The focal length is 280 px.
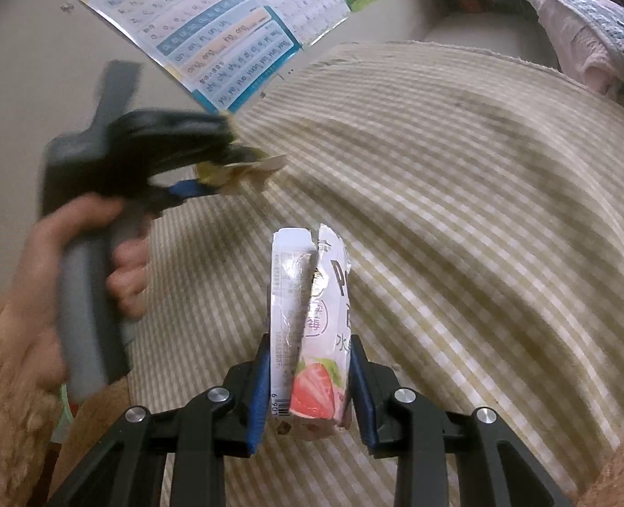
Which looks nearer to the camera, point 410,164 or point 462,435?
point 462,435

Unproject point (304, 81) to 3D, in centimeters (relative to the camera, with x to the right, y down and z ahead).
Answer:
(-1.0, -26.7, 36.8)

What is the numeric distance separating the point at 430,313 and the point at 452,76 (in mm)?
240

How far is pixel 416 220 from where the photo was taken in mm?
159

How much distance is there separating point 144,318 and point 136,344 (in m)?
0.03

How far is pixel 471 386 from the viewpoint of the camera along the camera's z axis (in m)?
0.10

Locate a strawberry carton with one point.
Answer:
[312, 332]

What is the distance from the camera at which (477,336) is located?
0.11 m

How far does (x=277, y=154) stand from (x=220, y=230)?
0.10m

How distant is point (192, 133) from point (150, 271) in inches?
9.55

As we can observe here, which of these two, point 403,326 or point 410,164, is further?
point 410,164

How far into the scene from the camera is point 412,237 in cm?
15.5

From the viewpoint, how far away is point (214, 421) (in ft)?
0.20

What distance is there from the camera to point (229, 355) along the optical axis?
18.2 centimetres

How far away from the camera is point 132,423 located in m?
0.05

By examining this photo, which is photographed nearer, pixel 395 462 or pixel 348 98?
pixel 395 462

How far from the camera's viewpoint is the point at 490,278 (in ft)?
0.39

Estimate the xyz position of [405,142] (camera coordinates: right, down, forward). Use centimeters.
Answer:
(7.3, -8.8, 19.7)
